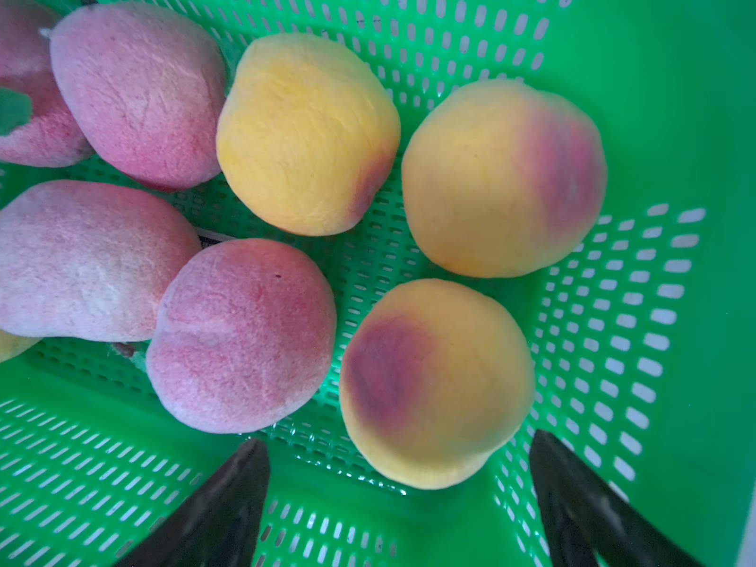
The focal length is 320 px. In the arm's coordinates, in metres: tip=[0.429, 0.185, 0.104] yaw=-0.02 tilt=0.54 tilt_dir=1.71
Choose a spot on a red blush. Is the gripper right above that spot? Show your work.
Red blush: pixel (382, 373)
Going straight down, the gripper lands at: (403, 436)
Offset right in the picture ≈ -0.007 m
Offset up in the picture ≈ 0.020 m
Picture right, in the arm's axes = (cos(yaw), sin(yaw)) = (cos(-0.02), sin(-0.02)) = (1.000, -0.020)
Picture up, in the arm's axes = (-sin(yaw), cos(yaw)) = (0.020, 1.000)
Move = offset right · picture right + offset up · picture up = -0.007 · (1.000, -0.020) + 0.020 · (0.020, 1.000) = (-0.007, 0.020) m
Target = tip + move = (0.429, 0.185) + (-0.007, 0.020) = (0.422, 0.205) m
Length of the move = √((-0.007)² + 0.020²) = 0.021 m
Lined up (within 0.02 m)? 0.021 ≥ 0.02, so no
